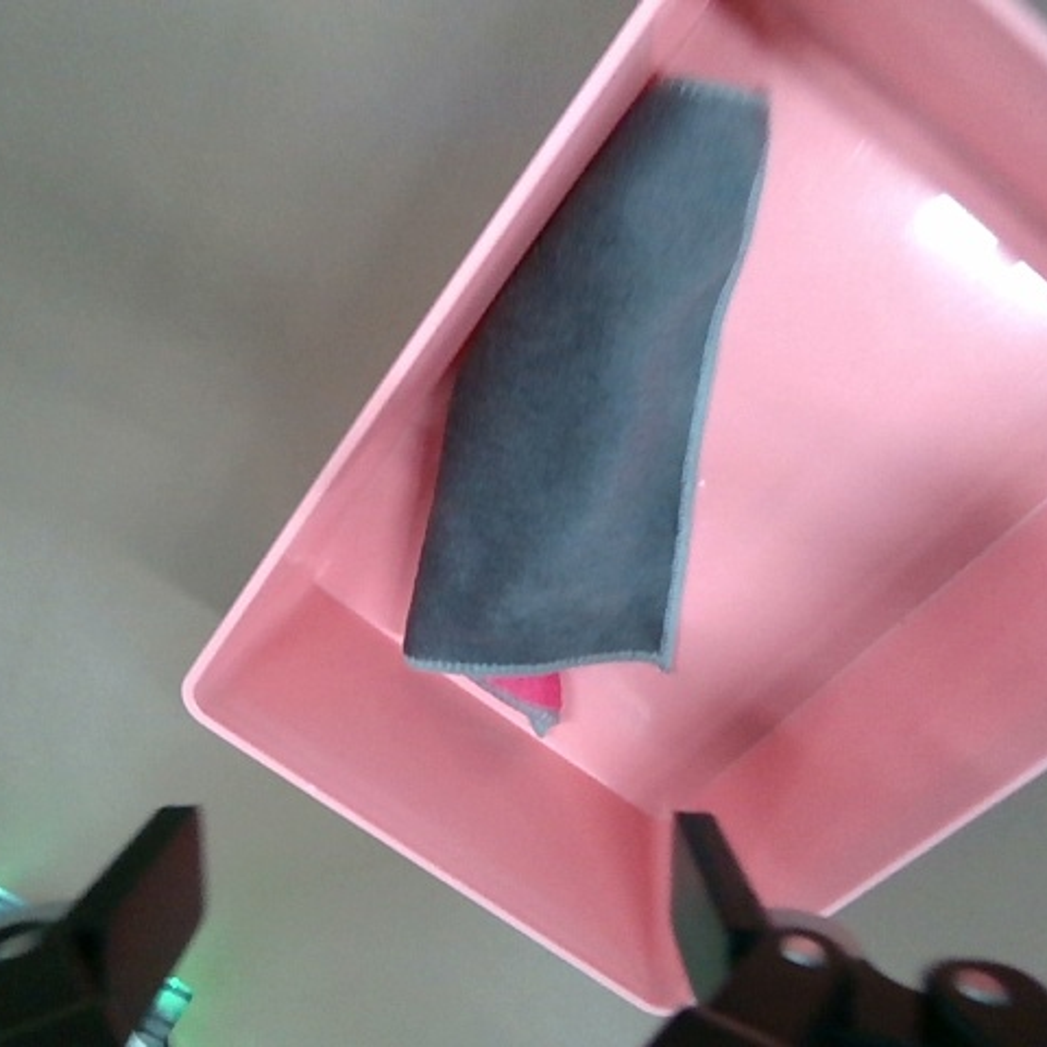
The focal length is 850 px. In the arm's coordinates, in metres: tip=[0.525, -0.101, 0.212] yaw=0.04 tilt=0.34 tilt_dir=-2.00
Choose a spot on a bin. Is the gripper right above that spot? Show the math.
Bin: at (843, 720)
Where the gripper would land: (542, 482)
Gap right in the picture ≈ 0.127 m
Gap up in the picture ≈ -0.097 m
Picture right, in the arm's axes = (cos(yaw), sin(yaw)) = (cos(0.04), sin(0.04)) = (0.999, 0.040)
Picture up, in the arm's axes = (-sin(yaw), cos(yaw)) = (-0.040, 0.999)
Move = gap right * picture right + gap up * picture up = 0.127 * (0.999, 0.040) + (-0.097) * (-0.040, 0.999) = (0.131, -0.092) m
Target = tip + move = (0.525, -0.101) + (0.131, -0.092) = (0.656, -0.193) m
Distance to move = sqrt(0.131^2 + (-0.092)^2) = 0.160 m
Lined up (within 0.02 m)? 0.160 >= 0.02, so no
